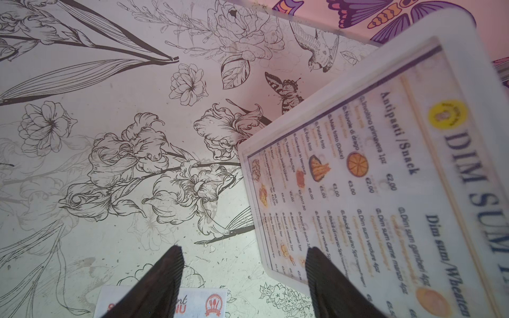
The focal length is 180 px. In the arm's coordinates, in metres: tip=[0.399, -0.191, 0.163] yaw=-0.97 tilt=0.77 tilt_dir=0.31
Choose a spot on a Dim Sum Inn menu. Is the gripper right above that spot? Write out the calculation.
Dim Sum Inn menu: pixel (375, 184)
Going straight down, the gripper lands at: (215, 227)
Gap right in the picture: about 0.085 m
Gap up in the picture: about 0.036 m
Picture right, in the arm's axes = (cos(yaw), sin(yaw)) = (cos(-0.97), sin(-0.97)) = (0.565, -0.825)
Picture up, in the arm's axes = (-sin(yaw), cos(yaw)) = (0.825, 0.565)
Move = gap right * picture right + gap up * picture up = 0.085 * (0.565, -0.825) + 0.036 * (0.825, 0.565) = (0.078, -0.050) m
Goal = tip + move = (0.399, -0.191) + (0.078, -0.050) = (0.477, -0.241) m
Distance to move = sqrt(0.078^2 + (-0.050)^2) = 0.093 m
Lined up (within 0.02 m)? 0.093 >= 0.02, so no
